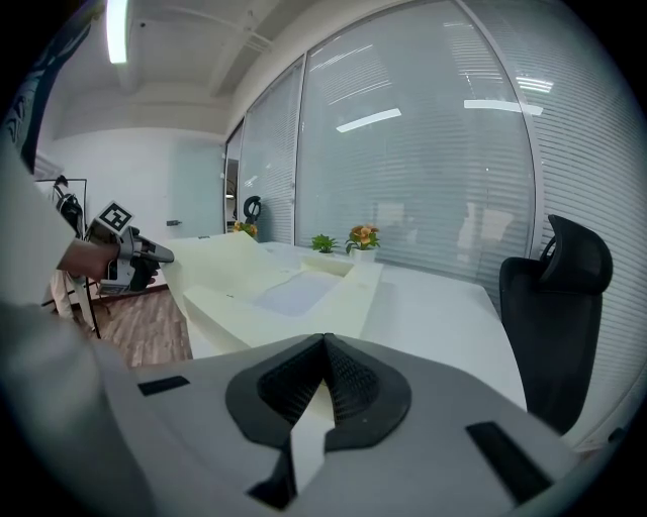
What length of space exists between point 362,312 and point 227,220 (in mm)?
2815

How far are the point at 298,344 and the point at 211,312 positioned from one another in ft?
0.385

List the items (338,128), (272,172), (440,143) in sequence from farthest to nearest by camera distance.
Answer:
(272,172) > (338,128) > (440,143)

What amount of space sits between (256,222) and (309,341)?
4.619 ft

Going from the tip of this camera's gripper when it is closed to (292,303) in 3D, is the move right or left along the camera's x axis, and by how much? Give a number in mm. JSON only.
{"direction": "left", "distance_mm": 48}

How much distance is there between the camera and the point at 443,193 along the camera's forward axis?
16.17 inches

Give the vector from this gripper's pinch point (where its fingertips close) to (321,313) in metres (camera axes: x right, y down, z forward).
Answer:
(0.004, 0.004, 0.043)

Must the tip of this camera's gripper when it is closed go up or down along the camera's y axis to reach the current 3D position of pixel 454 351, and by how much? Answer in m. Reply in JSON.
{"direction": "down", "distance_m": 0.075}

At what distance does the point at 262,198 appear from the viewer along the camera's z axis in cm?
116.9

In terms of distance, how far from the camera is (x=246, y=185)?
1.375m

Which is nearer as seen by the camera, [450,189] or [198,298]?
[198,298]

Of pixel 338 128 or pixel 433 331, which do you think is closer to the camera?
pixel 433 331

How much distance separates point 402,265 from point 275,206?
923 millimetres

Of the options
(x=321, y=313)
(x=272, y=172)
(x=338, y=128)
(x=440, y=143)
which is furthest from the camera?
(x=272, y=172)

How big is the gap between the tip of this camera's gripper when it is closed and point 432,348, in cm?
17.8

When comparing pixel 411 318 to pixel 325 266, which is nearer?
pixel 411 318

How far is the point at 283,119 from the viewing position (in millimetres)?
879

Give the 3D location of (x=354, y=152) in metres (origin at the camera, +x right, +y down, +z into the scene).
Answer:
(0.129, -0.466, 0.596)

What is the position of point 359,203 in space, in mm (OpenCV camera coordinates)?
(146, -232, 626)

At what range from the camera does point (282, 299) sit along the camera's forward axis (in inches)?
10.29

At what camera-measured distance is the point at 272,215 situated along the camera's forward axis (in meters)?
1.092

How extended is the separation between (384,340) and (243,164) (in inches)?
76.05

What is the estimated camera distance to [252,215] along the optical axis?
3.325 feet

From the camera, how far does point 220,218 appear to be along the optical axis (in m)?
2.166

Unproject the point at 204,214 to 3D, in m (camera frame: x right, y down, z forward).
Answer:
(-1.877, -0.669, 1.966)

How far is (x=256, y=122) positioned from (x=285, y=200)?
1.087 meters

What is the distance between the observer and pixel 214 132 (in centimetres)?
175.2
